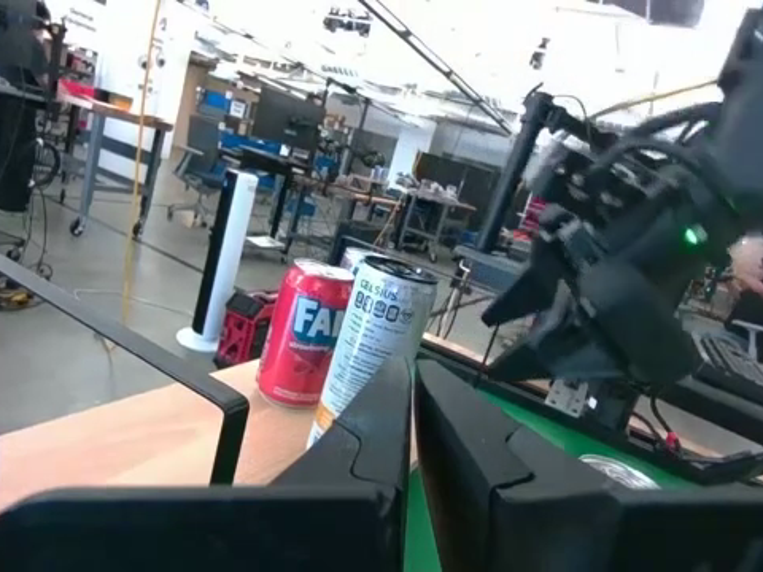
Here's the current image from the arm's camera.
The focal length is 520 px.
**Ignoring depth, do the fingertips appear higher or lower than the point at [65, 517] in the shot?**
Higher

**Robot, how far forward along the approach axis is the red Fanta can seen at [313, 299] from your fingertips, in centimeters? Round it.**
Roughly 30 centimeters

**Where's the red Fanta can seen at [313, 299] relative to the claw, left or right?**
Left

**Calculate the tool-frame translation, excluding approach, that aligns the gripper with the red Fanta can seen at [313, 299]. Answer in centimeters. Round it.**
5 centimeters to the left, then 10 centimeters down

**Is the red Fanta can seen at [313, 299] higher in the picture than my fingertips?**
Yes

